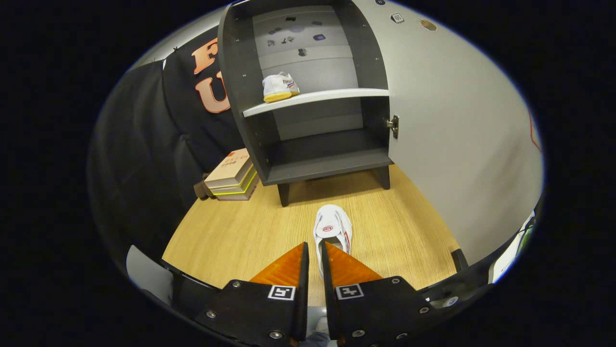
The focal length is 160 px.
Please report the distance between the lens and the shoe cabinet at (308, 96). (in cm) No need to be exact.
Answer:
28 cm
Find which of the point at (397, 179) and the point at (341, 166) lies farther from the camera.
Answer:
the point at (397, 179)
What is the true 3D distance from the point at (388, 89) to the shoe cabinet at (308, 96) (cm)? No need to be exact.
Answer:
18 cm
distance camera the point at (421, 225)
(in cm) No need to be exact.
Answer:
31 cm
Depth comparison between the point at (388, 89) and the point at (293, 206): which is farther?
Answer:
the point at (293, 206)
